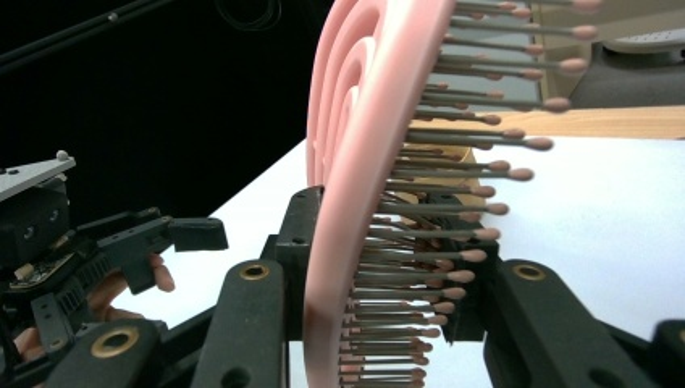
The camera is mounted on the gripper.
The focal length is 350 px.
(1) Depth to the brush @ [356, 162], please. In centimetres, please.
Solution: It's 5.4 centimetres away.
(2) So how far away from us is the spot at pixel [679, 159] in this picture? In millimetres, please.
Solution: The camera is 302 millimetres from the spot at pixel [679, 159].
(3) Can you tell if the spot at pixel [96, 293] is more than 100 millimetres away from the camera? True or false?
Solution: true
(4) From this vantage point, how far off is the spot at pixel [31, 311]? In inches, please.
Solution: That's 7.1 inches.
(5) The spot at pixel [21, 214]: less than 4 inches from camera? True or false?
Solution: false
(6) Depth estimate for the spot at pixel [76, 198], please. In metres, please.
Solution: I'd estimate 1.034 metres.
